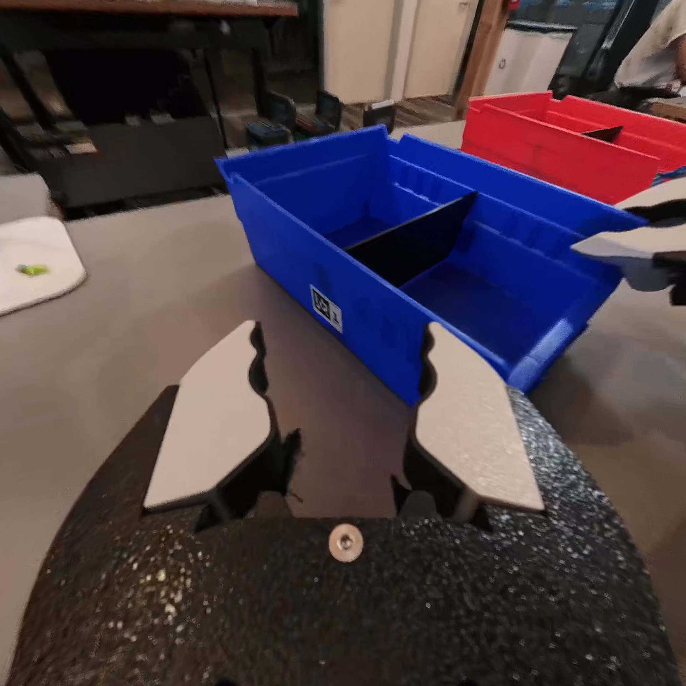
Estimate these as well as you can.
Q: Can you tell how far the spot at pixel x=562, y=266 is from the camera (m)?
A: Approximately 0.263 meters
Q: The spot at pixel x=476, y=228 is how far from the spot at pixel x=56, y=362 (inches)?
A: Approximately 15.8 inches
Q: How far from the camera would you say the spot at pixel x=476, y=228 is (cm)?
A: Approximately 30.6 centimeters
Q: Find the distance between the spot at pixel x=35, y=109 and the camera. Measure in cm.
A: Approximately 127.6 centimeters
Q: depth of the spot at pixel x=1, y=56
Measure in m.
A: Approximately 1.136 meters
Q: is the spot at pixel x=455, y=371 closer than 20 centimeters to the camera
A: Yes
